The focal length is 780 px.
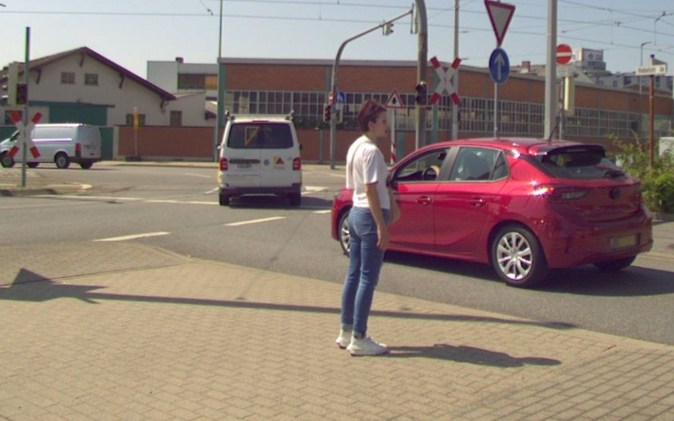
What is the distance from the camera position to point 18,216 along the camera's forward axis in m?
16.0

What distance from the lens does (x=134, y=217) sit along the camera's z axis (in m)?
16.6

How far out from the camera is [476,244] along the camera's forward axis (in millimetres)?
7931

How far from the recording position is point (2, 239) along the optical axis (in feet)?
41.9

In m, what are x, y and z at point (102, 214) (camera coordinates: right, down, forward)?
(-5.12, 0.05, 17.20)

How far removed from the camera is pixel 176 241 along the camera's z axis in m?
12.8

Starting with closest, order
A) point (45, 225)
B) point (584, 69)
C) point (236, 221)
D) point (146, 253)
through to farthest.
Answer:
point (146, 253) < point (45, 225) < point (236, 221) < point (584, 69)

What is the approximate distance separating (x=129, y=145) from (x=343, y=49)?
13563 millimetres

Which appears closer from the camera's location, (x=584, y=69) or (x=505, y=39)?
(x=505, y=39)

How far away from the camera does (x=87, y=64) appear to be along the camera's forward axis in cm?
5543

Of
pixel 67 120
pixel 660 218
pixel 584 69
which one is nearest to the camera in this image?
pixel 660 218

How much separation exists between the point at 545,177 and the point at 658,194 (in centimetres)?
111

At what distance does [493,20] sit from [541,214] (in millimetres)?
6235

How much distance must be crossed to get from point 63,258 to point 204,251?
2.02 metres

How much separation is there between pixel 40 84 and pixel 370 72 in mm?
24895

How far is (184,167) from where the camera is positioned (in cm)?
4263

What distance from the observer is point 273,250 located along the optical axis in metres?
11.5

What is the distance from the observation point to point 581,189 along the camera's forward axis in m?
7.15

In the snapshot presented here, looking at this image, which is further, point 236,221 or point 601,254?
point 236,221

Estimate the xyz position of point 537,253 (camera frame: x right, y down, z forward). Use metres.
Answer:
(1.86, 0.37, 7.33)

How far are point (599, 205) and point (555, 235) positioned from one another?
1.61ft

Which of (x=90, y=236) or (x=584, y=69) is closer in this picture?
(x=90, y=236)

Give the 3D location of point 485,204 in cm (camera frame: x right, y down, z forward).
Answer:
(148, -7, 780)
